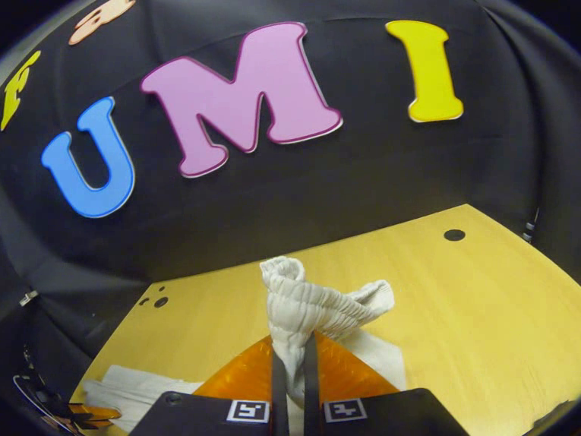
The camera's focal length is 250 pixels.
[INFO] camera range to the desk @ (488, 308): 10.7 inches.
[INFO] camera range to the trousers @ (310, 308): 5.0 inches.
[INFO] camera range to point (355, 159): 20.3 inches.
[INFO] camera range to point (289, 132): 18.5 inches.
[INFO] camera range to point (389, 341): 12.1 inches.
